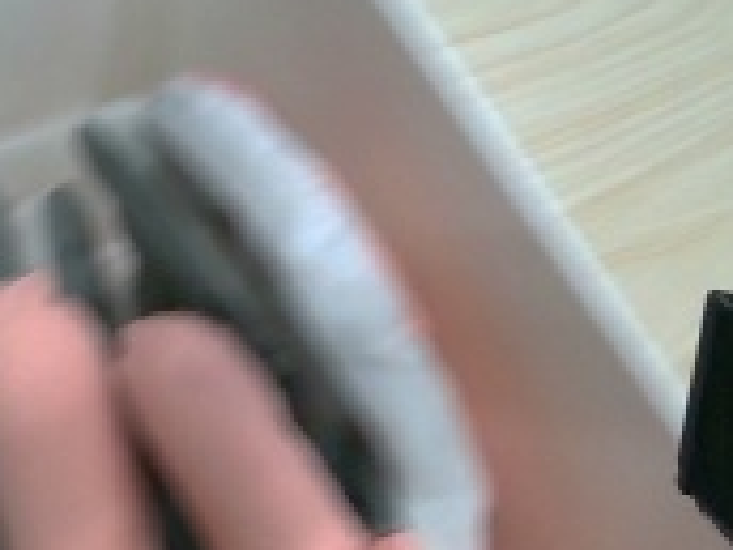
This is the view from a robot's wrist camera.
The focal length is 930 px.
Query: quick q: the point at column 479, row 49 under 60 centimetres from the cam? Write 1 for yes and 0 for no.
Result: 1
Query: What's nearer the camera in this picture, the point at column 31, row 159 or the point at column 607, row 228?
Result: the point at column 31, row 159
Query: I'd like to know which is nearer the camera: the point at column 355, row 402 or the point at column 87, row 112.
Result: the point at column 355, row 402
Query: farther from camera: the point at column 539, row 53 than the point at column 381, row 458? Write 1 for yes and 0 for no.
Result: 1
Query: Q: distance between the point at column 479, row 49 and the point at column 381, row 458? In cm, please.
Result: approximately 22.1 centimetres
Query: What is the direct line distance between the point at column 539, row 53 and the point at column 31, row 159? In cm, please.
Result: approximately 20.7 centimetres
